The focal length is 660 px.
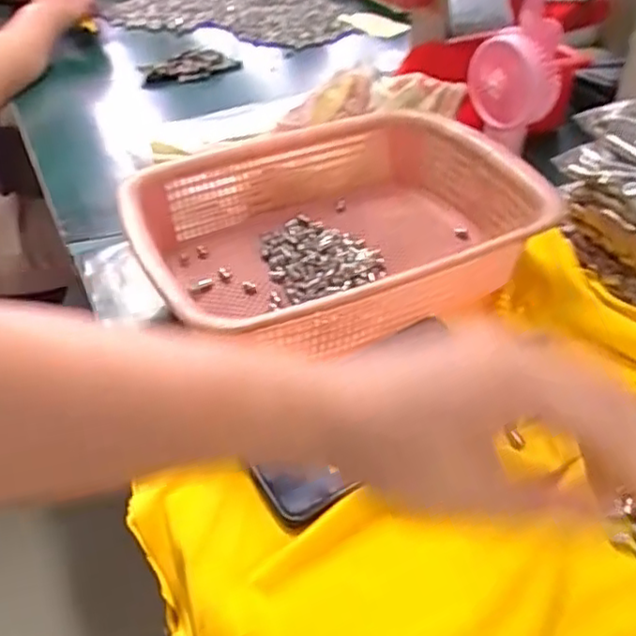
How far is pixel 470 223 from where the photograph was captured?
1.811ft

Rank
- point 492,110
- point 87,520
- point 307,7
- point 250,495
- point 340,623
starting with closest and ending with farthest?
point 340,623 < point 250,495 < point 492,110 < point 87,520 < point 307,7

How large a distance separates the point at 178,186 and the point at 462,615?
1.224 feet

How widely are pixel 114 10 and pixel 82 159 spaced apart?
513 millimetres

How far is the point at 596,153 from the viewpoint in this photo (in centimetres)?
48.5

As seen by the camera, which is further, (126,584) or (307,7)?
(307,7)

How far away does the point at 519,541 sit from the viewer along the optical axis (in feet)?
1.139

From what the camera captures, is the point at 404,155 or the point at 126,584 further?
the point at 126,584

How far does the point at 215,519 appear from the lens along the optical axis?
363 mm

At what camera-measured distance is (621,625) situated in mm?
324

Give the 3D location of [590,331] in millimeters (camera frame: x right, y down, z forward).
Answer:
(194, 10, 468)

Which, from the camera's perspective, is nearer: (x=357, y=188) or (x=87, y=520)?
(x=357, y=188)

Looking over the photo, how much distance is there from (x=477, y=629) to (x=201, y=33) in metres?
0.954

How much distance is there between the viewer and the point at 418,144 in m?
0.605

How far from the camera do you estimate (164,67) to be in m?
0.869

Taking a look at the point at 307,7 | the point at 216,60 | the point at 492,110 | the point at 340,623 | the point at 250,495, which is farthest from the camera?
the point at 307,7

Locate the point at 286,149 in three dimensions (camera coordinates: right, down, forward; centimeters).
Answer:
(-2.7, -14.4, 56.2)

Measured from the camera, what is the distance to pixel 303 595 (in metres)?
0.330

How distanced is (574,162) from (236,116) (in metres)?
0.392

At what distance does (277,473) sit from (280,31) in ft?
2.686

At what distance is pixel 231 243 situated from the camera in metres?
0.562

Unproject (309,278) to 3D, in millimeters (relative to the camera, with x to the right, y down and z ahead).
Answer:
(-7, -31, 510)

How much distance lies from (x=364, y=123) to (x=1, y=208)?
2.458 feet
